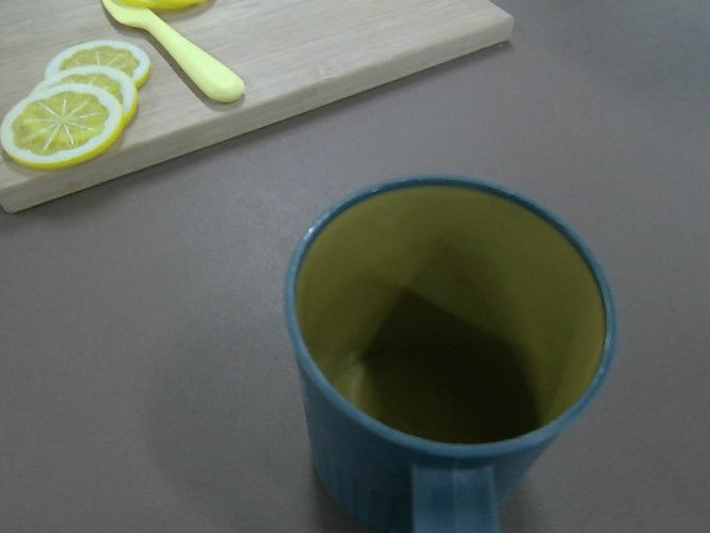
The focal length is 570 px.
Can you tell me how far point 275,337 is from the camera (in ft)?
0.80

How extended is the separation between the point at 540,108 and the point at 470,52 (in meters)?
0.07

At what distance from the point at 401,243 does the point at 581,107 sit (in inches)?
8.95

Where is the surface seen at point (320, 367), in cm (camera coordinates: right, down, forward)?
(-1.2, 3.6, 20.6)

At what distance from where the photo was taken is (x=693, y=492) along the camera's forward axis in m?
0.21

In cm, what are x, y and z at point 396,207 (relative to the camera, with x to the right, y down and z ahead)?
(1.2, -1.8, 17.0)

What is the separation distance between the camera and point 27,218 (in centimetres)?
28.4

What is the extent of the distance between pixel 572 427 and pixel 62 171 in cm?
25.9

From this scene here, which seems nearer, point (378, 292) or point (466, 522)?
point (466, 522)

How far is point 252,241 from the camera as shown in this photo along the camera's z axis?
0.28 m

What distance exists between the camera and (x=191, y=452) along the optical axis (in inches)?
8.39

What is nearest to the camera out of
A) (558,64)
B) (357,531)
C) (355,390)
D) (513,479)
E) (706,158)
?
(513,479)

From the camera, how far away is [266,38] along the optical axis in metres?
0.36

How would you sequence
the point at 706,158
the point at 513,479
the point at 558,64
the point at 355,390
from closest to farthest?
the point at 513,479
the point at 355,390
the point at 706,158
the point at 558,64

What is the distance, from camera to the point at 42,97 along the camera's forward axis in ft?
0.98

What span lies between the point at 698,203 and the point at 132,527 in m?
0.30

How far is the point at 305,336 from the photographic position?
6.52 inches

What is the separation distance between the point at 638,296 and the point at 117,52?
31.2 centimetres

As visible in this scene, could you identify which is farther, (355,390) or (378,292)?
(355,390)

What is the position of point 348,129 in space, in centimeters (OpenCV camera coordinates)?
(-0.4, -7.9, 33.2)

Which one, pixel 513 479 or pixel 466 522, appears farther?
pixel 513 479

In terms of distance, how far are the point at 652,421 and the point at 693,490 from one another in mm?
28

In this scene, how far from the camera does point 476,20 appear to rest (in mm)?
381
